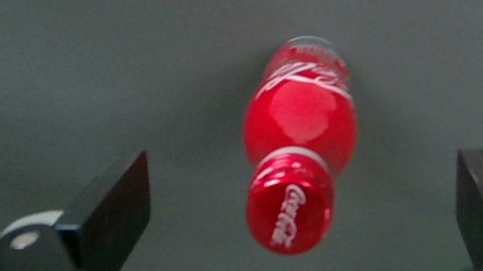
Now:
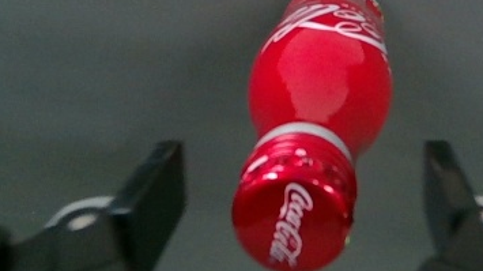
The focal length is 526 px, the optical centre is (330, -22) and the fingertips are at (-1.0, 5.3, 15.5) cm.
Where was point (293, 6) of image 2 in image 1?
[275, 63]
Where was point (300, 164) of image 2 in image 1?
[295, 172]
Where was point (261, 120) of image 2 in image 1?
[259, 149]
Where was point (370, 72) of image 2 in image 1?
[342, 114]
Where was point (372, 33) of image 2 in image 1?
[342, 86]
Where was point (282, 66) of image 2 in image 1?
[273, 108]
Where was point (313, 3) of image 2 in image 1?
[295, 61]
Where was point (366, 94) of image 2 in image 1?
[340, 130]
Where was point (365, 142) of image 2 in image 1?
[339, 165]
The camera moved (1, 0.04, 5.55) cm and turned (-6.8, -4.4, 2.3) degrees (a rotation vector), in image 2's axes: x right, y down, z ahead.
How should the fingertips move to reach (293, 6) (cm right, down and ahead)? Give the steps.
Match in image 1: (275, 63)
Lens distortion: small
Corrected for the turn = (275, 63) rotated by (6.8, 4.4, -2.3) degrees = (318, 1)
Disparity in x = 318 - 293 = 25 px
Pixels from centre = 318 - 330 = -12 px
Depth = (focal length * move right - pixels from centre * move ahead) / disparity = (526 * 1 - (-12) * 5.55) / 25 = (526 - (-66.6)) / 25 = 592.6 / 25 = 23.7 cm
Right of the camera = (x - centre x) * depth / focal length = (293 - 330) * 23.7 / 526 = -1.7 cm
Down from the camera = (y - centre y) * depth / focal length = (6 - (-22)) * 23.7 / 526 = 1.3 cm
Offset = (right, down, depth) - fingertips = (-1.7, 1.3, 23.7) - (-1.0, 5.3, 15.5) = (-0.7, -4.0, 8.2) cm
Is that point where the fingertips would close? no
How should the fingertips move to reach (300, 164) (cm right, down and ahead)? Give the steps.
Match in image 1: (295, 172)
Lens distortion: small
Corrected for the turn = (295, 172) rotated by (6.8, 4.4, -2.3) degrees = (342, 104)
Disparity in y = 104 - 164 = -60 px
Pixels from centre = 104 - (-22) = 126 px
Depth = (focal length * move down - pixels from centre * move ahead) / disparity = (526 * 0.04 - 126 * 5.55) / (-60) = (21.04 - 699.3) / (-60) = -678.26 / (-60) = 11.3 cm
Right of the camera = (x - centre x) * depth / focal length = (300 - 330) * 11.3 / 526 = -0.6 cm
Down from the camera = (y - centre y) * depth / focal length = (164 - (-22)) * 11.3 / 526 = 4.0 cm
Offset = (right, down, depth) - fingertips = (-0.6, 4.0, 11.3) - (-1.0, 5.3, 15.5) = (0.4, -1.3, -4.2) cm
Is that point where the fingertips would close? no
